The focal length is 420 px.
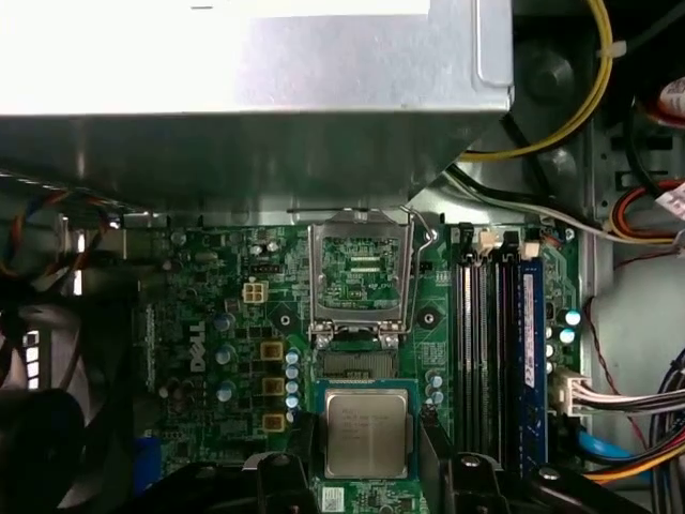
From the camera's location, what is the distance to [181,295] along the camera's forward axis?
222mm

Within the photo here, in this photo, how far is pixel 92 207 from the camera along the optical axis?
0.187 m

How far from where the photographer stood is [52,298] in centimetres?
13.5

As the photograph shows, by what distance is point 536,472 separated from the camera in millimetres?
104

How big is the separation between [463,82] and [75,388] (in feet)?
0.525

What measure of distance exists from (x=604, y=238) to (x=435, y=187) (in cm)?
9.5

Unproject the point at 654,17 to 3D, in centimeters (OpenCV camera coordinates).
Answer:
(15.1, -11.8, 20.3)

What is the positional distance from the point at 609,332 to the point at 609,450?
6.7cm

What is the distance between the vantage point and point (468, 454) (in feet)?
0.380

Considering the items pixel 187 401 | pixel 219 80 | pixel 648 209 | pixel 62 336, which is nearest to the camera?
pixel 219 80

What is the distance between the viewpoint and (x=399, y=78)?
81mm

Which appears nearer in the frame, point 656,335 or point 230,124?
point 230,124

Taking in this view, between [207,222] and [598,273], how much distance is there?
0.705ft

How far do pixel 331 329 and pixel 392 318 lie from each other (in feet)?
0.105

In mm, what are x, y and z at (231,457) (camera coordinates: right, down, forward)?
(-59, 103, 221)

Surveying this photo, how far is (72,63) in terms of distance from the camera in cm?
8.0

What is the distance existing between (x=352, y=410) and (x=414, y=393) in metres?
0.024

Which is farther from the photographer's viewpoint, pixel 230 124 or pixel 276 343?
pixel 276 343

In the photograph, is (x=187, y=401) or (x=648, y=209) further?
(x=187, y=401)

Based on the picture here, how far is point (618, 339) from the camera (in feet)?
0.765

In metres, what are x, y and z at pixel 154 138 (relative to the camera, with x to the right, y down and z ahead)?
(-0.043, -0.028, 0.097)

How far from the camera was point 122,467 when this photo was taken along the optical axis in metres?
0.167

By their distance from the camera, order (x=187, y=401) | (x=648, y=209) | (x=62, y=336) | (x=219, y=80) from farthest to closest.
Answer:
(x=187, y=401)
(x=648, y=209)
(x=62, y=336)
(x=219, y=80)
